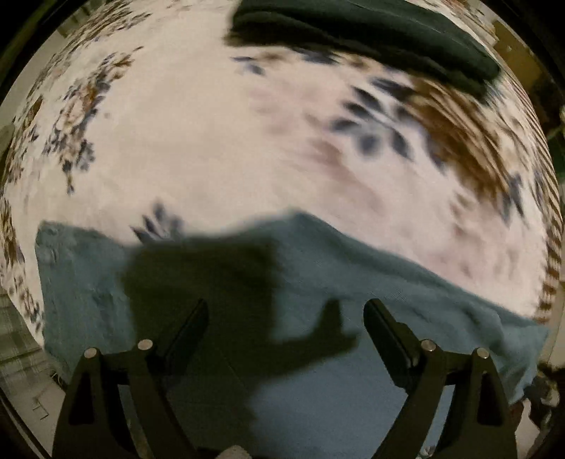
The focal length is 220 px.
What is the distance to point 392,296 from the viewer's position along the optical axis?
115mm

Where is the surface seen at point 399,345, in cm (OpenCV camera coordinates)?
(4.6, 4.2, 7.0)

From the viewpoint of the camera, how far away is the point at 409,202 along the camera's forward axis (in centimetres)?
11.7

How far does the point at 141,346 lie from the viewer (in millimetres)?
63

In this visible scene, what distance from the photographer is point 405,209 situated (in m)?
0.117

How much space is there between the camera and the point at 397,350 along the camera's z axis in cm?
7.0

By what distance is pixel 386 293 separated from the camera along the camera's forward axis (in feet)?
0.379

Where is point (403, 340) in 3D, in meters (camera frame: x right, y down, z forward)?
(0.048, 0.041, 0.071)

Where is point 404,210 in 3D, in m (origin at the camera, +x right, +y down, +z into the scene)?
(0.073, -0.017, 0.117)

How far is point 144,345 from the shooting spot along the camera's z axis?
0.063 metres

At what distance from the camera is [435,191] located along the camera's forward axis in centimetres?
11.6

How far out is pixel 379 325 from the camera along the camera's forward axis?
0.088 metres
